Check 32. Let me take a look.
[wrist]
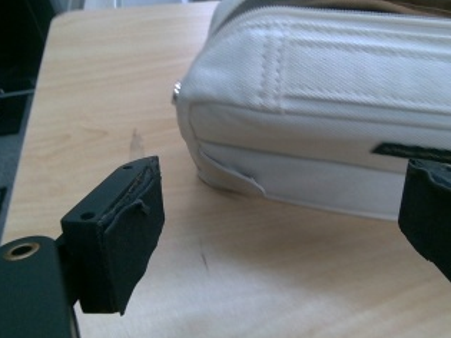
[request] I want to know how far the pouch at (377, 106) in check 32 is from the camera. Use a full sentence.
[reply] The pouch at (377, 106) in check 32 appears at a camera distance of 4.8 in.
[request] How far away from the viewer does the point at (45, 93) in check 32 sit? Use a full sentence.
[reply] The range from the camera to the point at (45, 93) in check 32 is 10.0 in.
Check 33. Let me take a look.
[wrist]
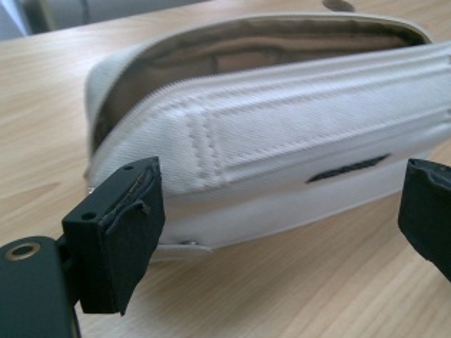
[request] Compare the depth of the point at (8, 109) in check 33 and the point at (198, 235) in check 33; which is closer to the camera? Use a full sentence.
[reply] When the point at (8, 109) in check 33 and the point at (198, 235) in check 33 are compared by distance to the camera, the closer is the point at (198, 235) in check 33.
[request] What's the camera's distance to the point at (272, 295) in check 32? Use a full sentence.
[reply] The point at (272, 295) in check 32 appears at a camera distance of 6.2 in.
